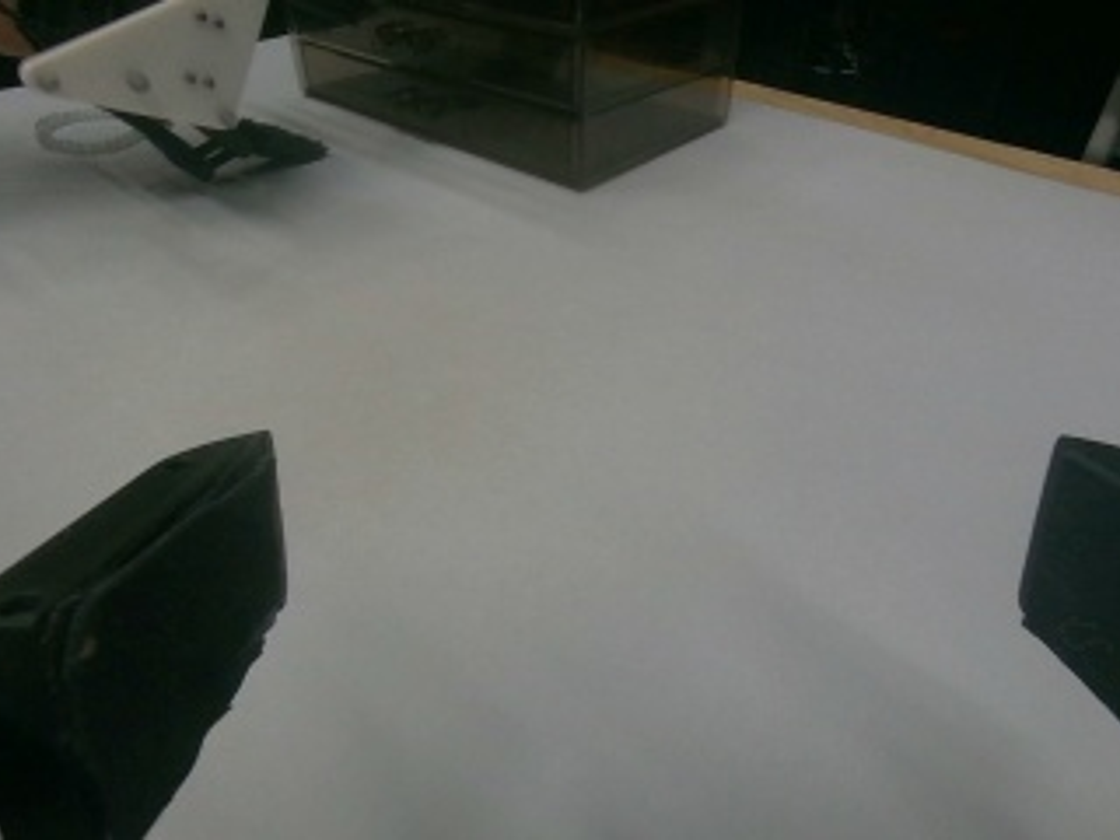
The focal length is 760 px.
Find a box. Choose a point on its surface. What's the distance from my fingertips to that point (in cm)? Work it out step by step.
Where the fingertips would meet: at (633, 463), depth ≈ 11.2 cm
Box: at (561, 85), depth ≈ 34.0 cm
Ahead = object depth − fingertip depth = 34.0 − 11.2 = 22.8 cm
Right of the fingertips ≈ -1.4 cm
Down from the fingertips ≈ -15.6 cm
Total distance = √(ahead² + right² + down²) = √(22.8² + (-1.4)² + (-15.6)²) = 27.7 cm
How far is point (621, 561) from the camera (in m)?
0.189
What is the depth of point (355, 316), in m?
0.276
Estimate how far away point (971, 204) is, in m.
0.350
